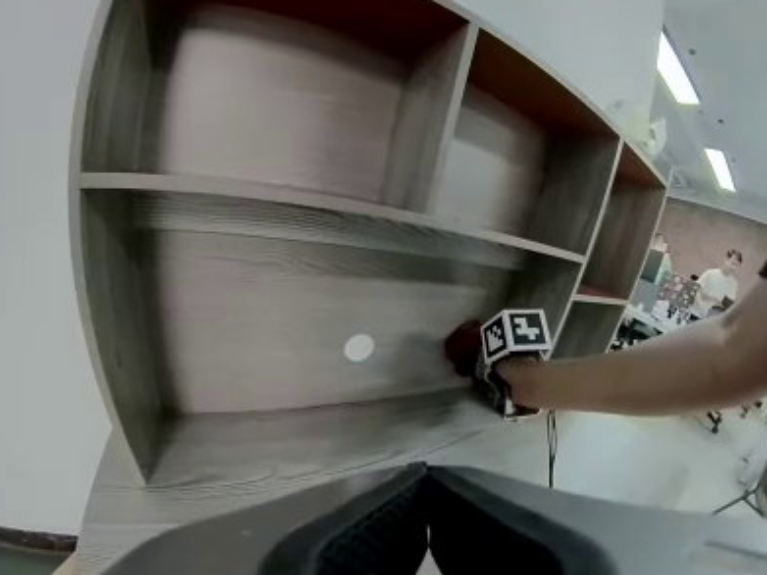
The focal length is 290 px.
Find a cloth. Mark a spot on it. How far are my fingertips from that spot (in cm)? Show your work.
Where the fingertips would meet: at (439, 456), depth ≈ 11.0 cm
Cloth: at (467, 346), depth ≈ 55.1 cm
Ahead = object depth - fingertip depth = 55.1 - 11.0 = 44.1 cm
Right of the fingertips ≈ 8.4 cm
Down from the fingertips ≈ -0.4 cm
Distance = √(ahead² + right² + down²) = √(44.1² + 8.4² + (-0.4)²) = 44.9 cm
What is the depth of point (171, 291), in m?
0.306
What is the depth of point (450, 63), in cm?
24.3
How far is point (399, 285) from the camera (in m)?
0.460
